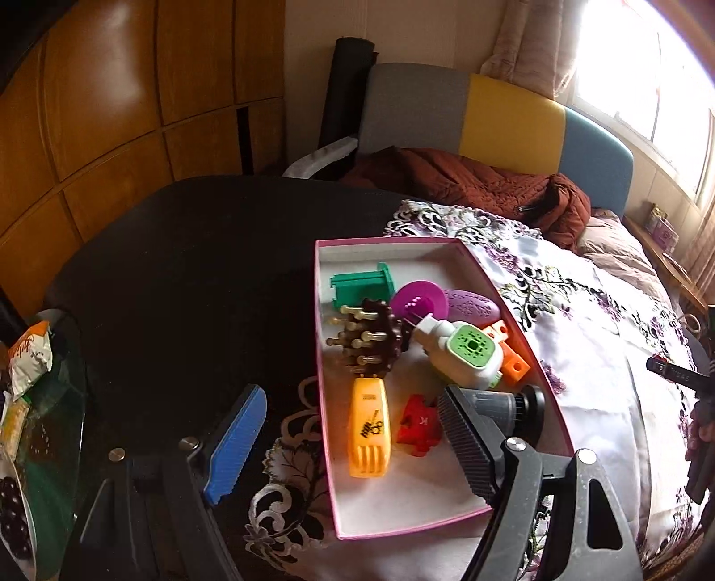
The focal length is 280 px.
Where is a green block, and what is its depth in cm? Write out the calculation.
Location: (362, 286)
Endpoints: (332, 289), (392, 280)
Apparent size = √((392 - 332)² + (289 - 280)²) = 61 px
Physical size ≈ 5.7 cm
Depth = focal length × physical size / apparent size = 280 × 5.7 / 61 = 26.2 cm
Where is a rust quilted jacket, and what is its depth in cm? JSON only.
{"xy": [469, 183], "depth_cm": 65.1}
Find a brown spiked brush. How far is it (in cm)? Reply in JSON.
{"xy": [371, 340], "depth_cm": 19.7}
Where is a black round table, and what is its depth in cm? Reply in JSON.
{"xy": [188, 268], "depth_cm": 32.9}
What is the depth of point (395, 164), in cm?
74.0
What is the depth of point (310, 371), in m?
0.232
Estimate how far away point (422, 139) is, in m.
0.819
